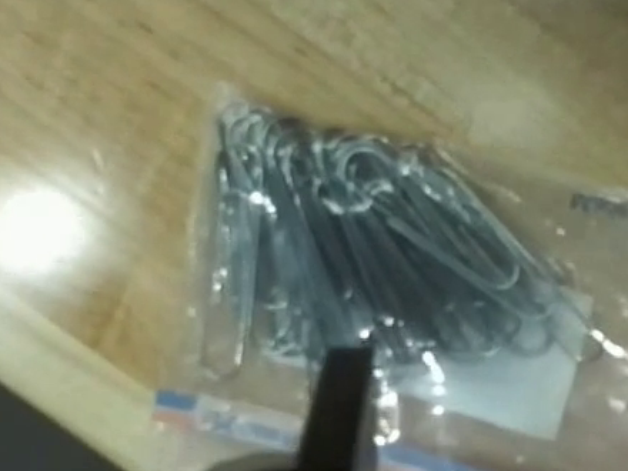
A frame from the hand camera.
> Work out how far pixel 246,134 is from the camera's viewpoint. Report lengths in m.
approximately 0.212 meters
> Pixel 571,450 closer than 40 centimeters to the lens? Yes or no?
yes
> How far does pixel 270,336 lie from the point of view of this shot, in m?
approximately 0.219 meters
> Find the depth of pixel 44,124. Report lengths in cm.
approximately 22.6 centimeters
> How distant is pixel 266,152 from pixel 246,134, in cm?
approximately 0.6 centimeters
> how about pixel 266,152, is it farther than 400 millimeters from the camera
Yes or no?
no
